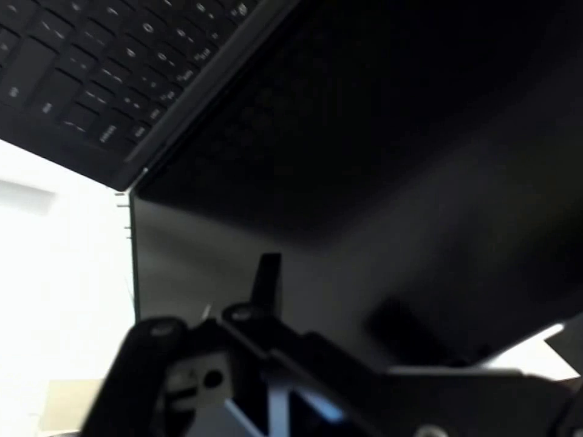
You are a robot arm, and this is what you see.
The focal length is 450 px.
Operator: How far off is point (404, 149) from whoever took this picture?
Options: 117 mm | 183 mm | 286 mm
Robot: 183 mm
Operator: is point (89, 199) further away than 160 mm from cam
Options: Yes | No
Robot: Yes
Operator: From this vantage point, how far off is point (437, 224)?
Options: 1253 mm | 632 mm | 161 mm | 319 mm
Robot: 161 mm
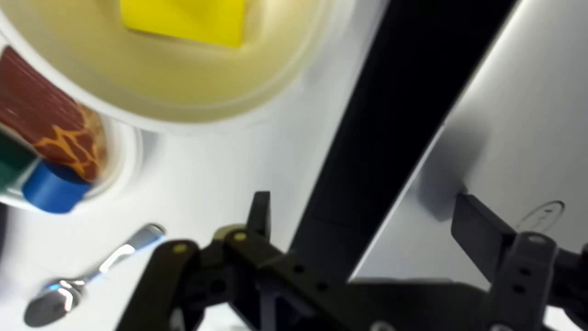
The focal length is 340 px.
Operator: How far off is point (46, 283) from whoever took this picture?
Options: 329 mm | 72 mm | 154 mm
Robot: 329 mm
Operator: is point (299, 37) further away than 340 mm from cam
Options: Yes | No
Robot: No
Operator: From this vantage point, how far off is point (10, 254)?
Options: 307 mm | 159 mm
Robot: 307 mm
